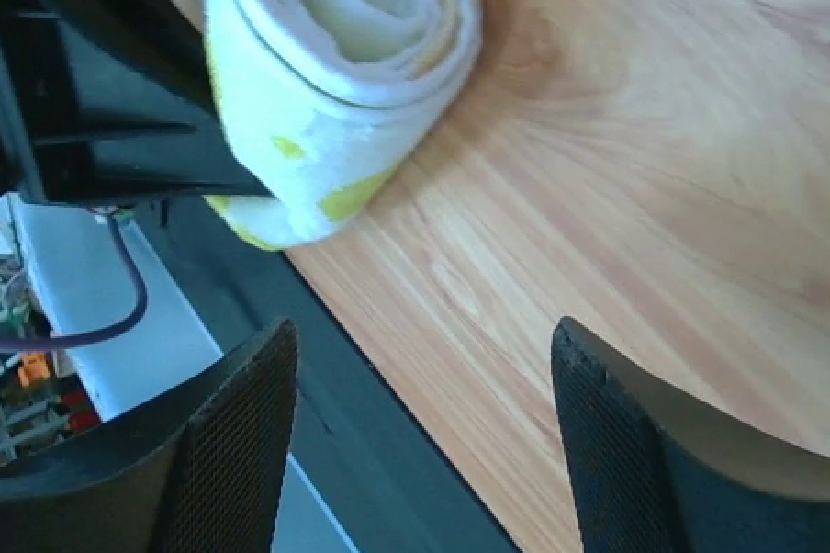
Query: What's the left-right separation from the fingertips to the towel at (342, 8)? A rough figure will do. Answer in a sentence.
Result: The arm's lateral step to align the jaws with the towel at (342, 8) is 2 centimeters to the left.
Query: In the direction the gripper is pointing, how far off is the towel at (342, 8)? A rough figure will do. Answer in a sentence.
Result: Along the tool axis, the towel at (342, 8) sits beyond the tool tip by 7 centimeters.
